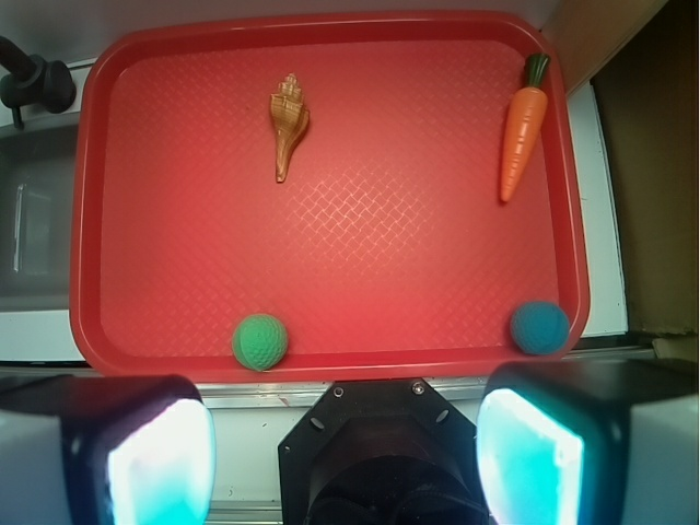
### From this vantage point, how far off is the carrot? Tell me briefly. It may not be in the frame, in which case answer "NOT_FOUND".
About 29.6 centimetres from the camera.

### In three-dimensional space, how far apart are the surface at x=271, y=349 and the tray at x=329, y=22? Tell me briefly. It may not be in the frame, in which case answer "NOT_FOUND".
Looks like 28.4 centimetres.

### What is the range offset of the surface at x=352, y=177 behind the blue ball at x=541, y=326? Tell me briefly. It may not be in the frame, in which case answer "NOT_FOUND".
Close to 4.2 centimetres.

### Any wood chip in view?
no

